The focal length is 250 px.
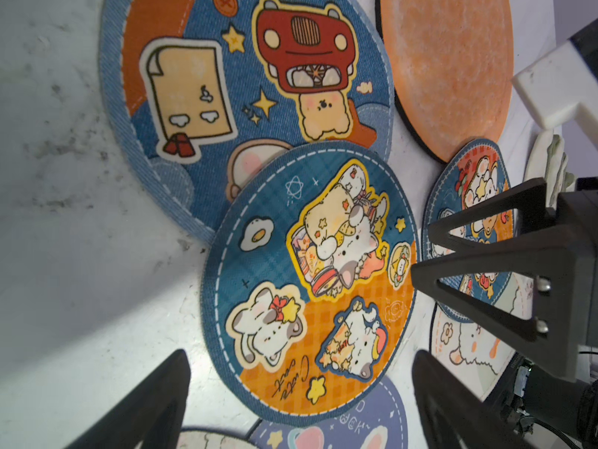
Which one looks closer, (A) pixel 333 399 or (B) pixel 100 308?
(B) pixel 100 308

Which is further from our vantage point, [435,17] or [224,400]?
[435,17]

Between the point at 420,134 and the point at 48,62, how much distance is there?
230 millimetres

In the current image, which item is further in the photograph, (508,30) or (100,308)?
(508,30)

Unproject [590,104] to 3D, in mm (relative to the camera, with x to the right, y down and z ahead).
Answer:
(132, -51, 109)

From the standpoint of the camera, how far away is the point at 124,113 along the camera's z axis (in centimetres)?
11.6

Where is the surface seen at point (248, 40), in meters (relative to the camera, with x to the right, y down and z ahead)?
(-0.028, -0.096, 0.140)

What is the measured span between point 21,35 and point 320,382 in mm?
225

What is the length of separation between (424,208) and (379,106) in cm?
9.6

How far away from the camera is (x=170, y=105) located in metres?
0.12

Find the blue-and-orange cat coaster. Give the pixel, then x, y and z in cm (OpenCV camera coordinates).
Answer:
(308,280), at (0.7, 3.5, 16.9)

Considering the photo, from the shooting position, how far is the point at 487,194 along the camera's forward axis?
27.3cm

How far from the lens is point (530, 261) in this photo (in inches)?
4.62

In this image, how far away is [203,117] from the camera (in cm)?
13.2

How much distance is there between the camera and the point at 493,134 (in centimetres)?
26.7

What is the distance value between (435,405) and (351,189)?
0.13 metres

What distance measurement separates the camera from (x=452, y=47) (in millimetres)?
223

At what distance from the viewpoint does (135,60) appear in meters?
0.12
